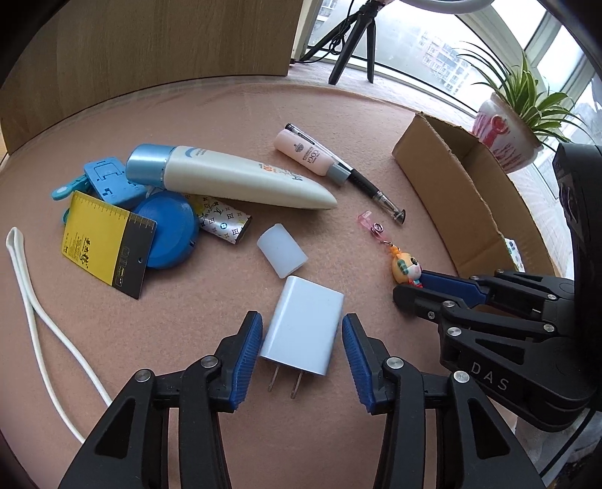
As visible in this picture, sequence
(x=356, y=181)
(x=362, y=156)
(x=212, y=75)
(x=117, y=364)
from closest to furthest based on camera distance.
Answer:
(x=117, y=364), (x=356, y=181), (x=362, y=156), (x=212, y=75)

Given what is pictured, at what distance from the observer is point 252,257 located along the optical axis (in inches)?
5.75

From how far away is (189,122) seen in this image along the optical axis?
0.189 m

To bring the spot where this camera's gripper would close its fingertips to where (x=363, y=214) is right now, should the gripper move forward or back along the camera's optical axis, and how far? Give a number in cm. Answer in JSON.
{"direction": "forward", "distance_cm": 5.3}

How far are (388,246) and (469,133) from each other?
236 millimetres

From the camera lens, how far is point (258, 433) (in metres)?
0.101

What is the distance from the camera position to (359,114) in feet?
0.886

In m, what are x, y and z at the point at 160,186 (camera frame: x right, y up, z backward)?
(-0.087, 0.043, -0.118)

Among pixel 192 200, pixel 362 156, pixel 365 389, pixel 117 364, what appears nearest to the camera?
pixel 365 389

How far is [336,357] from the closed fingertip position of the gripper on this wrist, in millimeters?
35

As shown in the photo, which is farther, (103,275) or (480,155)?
(480,155)

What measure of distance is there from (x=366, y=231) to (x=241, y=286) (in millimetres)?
105

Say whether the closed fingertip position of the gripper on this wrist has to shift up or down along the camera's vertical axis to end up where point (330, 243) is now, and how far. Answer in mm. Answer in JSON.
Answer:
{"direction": "up", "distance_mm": 44}

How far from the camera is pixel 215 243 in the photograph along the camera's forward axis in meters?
0.144

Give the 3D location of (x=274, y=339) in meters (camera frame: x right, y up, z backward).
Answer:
(-0.013, -0.040, -0.107)

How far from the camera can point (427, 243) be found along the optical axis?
193 millimetres

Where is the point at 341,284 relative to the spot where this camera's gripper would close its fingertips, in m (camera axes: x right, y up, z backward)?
(0.026, 0.016, -0.023)

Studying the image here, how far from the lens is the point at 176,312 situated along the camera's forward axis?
0.119m

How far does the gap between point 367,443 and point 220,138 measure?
27.0 cm

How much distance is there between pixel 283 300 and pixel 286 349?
0.025 m

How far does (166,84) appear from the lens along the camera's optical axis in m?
0.224

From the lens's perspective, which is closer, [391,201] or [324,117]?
[391,201]

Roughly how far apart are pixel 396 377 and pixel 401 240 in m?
0.141

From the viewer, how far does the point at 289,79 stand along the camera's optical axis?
0.936 ft

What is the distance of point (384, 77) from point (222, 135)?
513 millimetres

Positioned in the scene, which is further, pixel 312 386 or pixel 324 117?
pixel 324 117

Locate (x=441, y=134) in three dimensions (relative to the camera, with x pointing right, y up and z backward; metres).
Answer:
(0.174, 0.153, -0.222)
